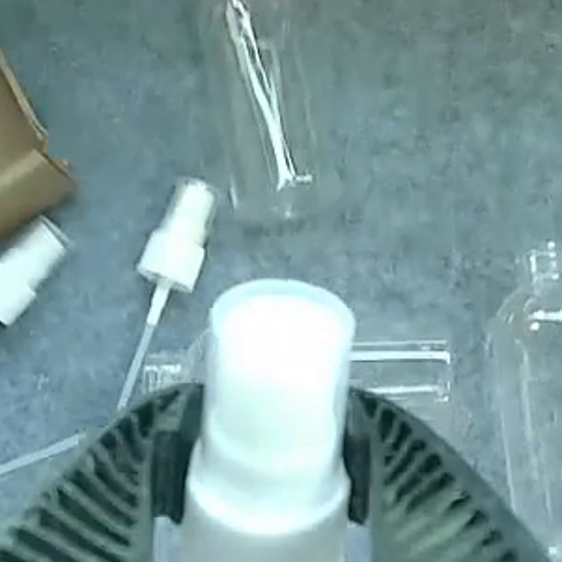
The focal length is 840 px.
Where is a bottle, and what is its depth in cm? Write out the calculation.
Position in the image: (273, 126)
Endpoints: (213, 91), (304, 71)
Apparent size = √((304 - 213)² + (91 - 71)²) = 93 px
Real size ≈ 3.9 cm
Depth = focal length · real size / apparent size = 840 · 3.9 / 93 = 35.2 cm
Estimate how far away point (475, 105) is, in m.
0.342
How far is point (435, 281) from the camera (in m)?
0.328
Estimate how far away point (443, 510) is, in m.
0.100
